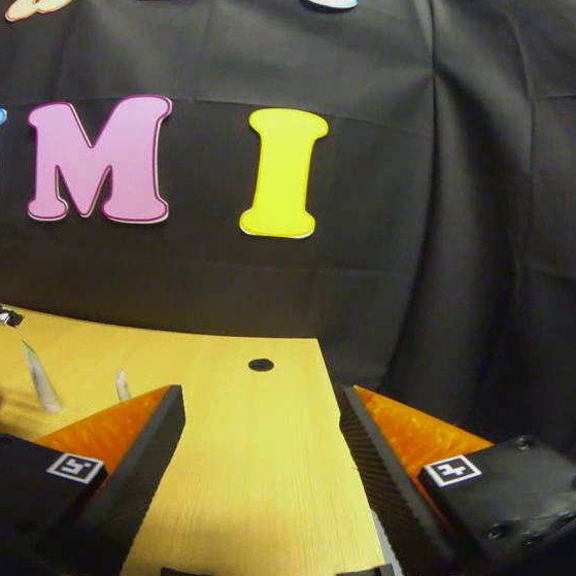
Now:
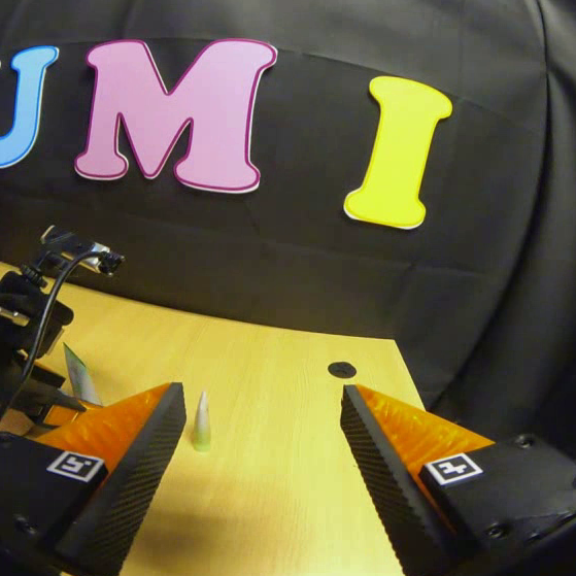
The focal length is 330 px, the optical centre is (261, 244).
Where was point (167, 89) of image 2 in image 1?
[90, 142]
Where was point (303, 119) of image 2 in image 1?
[197, 156]
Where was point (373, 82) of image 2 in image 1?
[253, 116]
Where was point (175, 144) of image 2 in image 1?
[101, 188]
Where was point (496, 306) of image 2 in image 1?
[411, 298]
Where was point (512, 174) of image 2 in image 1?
[401, 176]
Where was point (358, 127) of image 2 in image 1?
[244, 156]
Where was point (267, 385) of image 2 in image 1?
[193, 380]
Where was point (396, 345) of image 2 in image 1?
[317, 343]
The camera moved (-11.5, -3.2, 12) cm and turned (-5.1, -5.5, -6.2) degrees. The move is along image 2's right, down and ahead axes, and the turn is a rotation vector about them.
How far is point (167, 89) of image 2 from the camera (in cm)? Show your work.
Match in image 1: (90, 142)
Lens distortion: too large to triangulate
Estimated depth ≈ 51.4 cm
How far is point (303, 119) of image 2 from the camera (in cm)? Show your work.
Match in image 1: (197, 156)
Lens distortion: too large to triangulate
Estimated depth ≈ 52.3 cm
